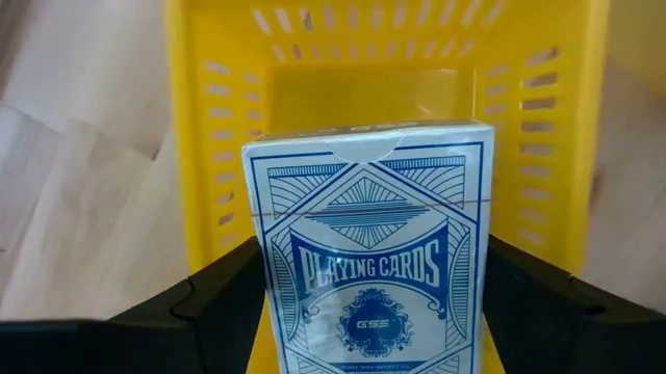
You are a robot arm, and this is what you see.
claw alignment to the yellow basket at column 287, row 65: 0.030 metres left; 0.056 metres up
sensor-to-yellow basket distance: 0.136 metres
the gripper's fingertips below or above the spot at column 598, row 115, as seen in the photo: below
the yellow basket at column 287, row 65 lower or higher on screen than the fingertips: higher
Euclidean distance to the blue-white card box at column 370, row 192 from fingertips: 0.031 metres
